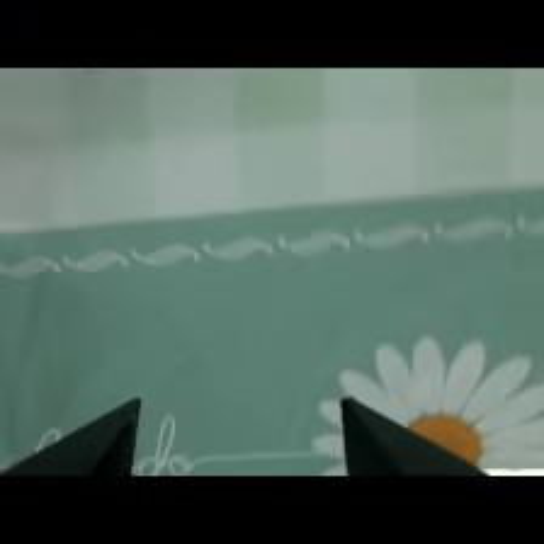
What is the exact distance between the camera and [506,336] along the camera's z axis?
0.856 feet

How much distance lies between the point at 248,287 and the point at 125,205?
0.072 meters

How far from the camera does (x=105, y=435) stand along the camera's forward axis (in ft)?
0.518

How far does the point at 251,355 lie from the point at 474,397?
11.0cm

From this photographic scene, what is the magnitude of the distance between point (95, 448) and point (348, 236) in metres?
0.158

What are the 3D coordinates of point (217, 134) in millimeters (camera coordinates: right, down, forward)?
(-9, -78, 259)

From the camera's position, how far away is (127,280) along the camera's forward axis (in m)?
0.279

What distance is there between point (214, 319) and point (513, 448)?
16.0 cm

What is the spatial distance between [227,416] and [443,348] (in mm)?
113

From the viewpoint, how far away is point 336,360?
0.275 meters

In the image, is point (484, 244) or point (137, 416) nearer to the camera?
point (137, 416)

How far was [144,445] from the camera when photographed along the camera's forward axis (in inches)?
12.00

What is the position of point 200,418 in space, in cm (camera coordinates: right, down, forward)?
(-1.9, 6.1, 29.3)

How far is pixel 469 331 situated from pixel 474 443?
0.060 m

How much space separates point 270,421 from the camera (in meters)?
0.288

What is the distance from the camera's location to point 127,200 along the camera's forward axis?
270mm

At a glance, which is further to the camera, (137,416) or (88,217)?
(88,217)

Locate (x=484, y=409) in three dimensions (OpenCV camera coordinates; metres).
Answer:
(0.121, 0.052, 0.272)

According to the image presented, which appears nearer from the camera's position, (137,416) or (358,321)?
(137,416)

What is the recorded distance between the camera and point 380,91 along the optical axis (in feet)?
0.812

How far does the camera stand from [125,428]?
0.173m
